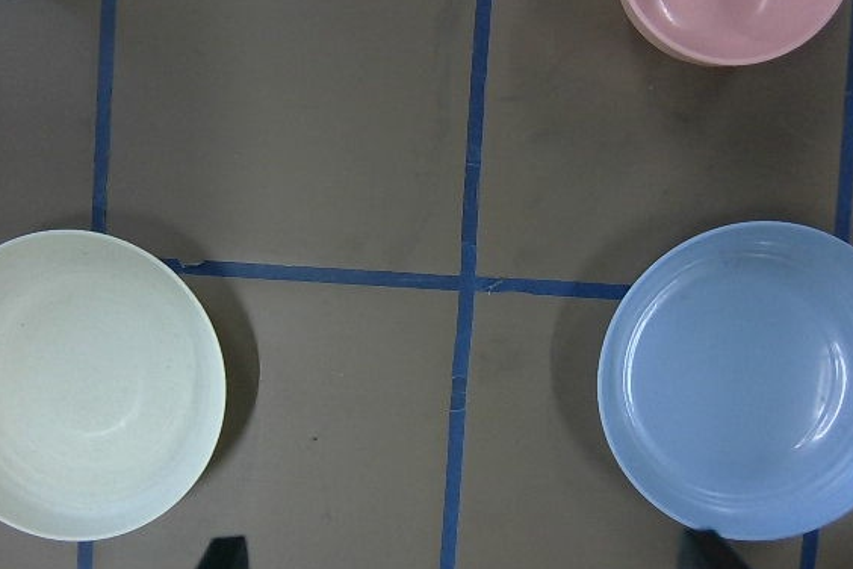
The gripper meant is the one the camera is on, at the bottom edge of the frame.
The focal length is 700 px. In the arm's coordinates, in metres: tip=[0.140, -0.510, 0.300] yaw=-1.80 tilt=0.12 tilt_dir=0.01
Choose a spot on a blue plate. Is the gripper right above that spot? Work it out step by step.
Blue plate: at (743, 379)
Where the gripper would land: (440, 385)
Gap right in the picture ≈ 0.196 m
Gap up in the picture ≈ 0.002 m
Picture right, in the arm's axes = (cos(yaw), sin(yaw)) = (cos(-1.80), sin(-1.80)) = (-0.227, -0.974)
Picture up, in the arm's axes = (-sin(yaw), cos(yaw)) = (0.974, -0.227)
Move = gap right × picture right + gap up × picture up = 0.196 × (-0.227, -0.974) + 0.002 × (0.974, -0.227) = (-0.043, -0.191) m
New position = tip + move = (0.140, -0.510) + (-0.043, -0.191) = (0.097, -0.701) m
Length of the move = √((-0.043)² + (-0.191)²) = 0.196 m
Lined up (within 0.02 m)? 0.196 ≥ 0.02, so no
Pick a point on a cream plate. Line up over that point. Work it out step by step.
Cream plate: at (73, 382)
Where the gripper would land: (440, 385)
Gap right in the picture ≈ -0.245 m
Gap up in the picture ≈ 0.007 m
Picture right, in the arm's axes = (cos(yaw), sin(yaw)) = (cos(-1.80), sin(-1.80)) = (-0.227, -0.974)
Picture up, in the arm's axes = (-sin(yaw), cos(yaw)) = (0.974, -0.227)
Move = gap right × picture right + gap up × picture up = -0.245 × (-0.227, -0.974) + 0.007 × (0.974, -0.227) = (0.062, 0.237) m
New position = tip + move = (0.140, -0.510) + (0.062, 0.237) = (0.202, -0.273) m
Length of the move = √(0.062² + 0.237²) = 0.245 m
Lined up before the move (within 0.02 m)? 0.245 ≥ 0.02, so no
